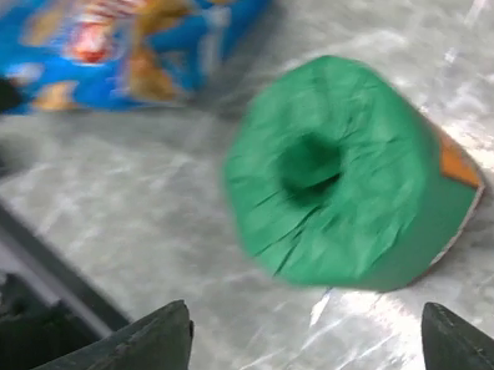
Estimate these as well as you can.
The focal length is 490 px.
Input: Is the green roll closer to the image's right edge than to its left edge?
Output: yes
Input: Moving the green roll which way, left or right, would make it less off-centre in the picture?
Output: left
